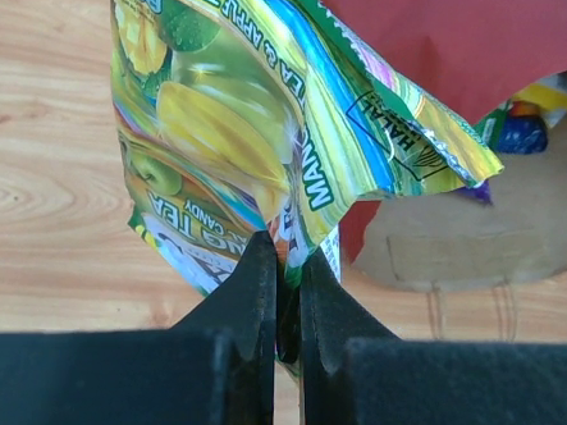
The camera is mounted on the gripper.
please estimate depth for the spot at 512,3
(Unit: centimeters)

Approximately 29.2 cm.

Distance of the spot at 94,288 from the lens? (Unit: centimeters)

Approximately 38.1 cm.

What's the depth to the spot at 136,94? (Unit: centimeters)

Approximately 13.7 cm.

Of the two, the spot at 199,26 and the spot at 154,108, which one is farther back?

The spot at 154,108.

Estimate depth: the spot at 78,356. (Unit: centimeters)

Approximately 3.5 cm.

